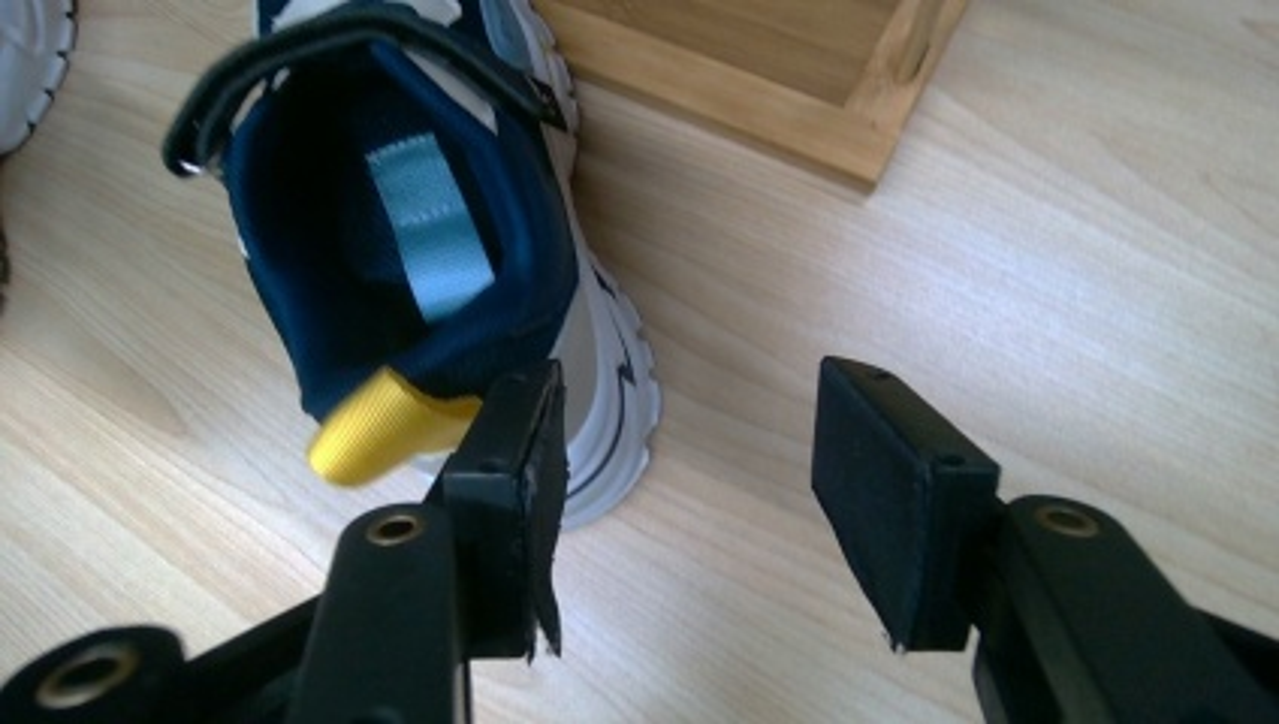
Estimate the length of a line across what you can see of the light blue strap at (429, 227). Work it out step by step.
True size ≈ 1.9 cm
Endpoints: (397, 239), (468, 214)
Size in the image = √((468 - 397)² + (239 - 214)²) = 75 px
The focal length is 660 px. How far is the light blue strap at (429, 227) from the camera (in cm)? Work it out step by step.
Depth = focal length · true size / size in the image = 660 · 1.9 / 75 = 16.7 cm
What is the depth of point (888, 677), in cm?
18.5
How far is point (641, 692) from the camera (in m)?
0.194
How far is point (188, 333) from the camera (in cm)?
24.7
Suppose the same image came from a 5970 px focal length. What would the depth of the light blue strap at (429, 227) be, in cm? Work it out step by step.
Depth = focal length · true size / size in the image = 5970 · 1.9 / 75 = 151.2 cm
